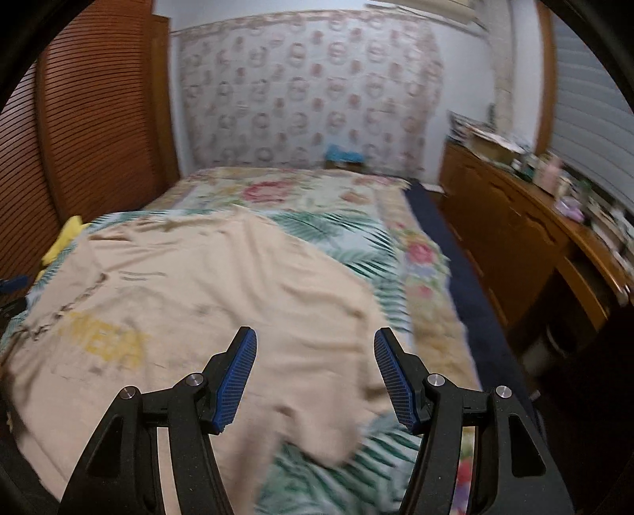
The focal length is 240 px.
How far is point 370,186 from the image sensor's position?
1215 mm

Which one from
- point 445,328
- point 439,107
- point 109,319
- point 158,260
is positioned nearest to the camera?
point 109,319

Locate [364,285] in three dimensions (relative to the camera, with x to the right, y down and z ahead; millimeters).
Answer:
(53, 18, 267)

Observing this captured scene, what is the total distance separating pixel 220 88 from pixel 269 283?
2.11 meters

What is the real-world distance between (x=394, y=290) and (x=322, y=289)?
0.267 feet

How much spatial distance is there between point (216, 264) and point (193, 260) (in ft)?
0.12

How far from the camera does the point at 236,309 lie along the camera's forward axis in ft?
0.78

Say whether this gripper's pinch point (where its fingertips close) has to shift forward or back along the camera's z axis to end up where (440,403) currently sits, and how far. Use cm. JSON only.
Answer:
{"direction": "back", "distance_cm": 6.6}

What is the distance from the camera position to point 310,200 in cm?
106.0

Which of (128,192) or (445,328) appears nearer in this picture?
(445,328)

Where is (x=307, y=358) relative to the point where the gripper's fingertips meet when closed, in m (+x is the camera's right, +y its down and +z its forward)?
(-0.009, 0.040, 0.071)

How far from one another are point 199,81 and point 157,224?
201.3 centimetres

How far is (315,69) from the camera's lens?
1433 millimetres

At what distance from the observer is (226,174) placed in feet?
4.37

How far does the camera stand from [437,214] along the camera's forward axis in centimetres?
104.1

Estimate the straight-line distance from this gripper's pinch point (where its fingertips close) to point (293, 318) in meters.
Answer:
0.11

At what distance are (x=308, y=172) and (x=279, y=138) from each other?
0.72 meters

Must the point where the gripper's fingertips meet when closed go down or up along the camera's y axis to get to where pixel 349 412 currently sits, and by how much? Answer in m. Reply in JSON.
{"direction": "down", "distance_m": 0.073}

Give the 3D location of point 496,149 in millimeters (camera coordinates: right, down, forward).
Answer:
(1066, -709, 1038)

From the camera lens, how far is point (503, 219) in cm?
101.1

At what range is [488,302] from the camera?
623mm

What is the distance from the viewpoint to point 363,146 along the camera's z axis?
5.857ft

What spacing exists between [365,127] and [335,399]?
1980mm

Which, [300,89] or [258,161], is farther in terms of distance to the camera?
[258,161]

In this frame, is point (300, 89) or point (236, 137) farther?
point (236, 137)

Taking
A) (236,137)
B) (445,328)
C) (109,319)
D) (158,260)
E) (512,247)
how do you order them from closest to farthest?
(109,319) < (158,260) < (445,328) < (512,247) < (236,137)

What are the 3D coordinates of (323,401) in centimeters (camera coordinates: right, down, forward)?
(0.5, 10.2, 16.9)
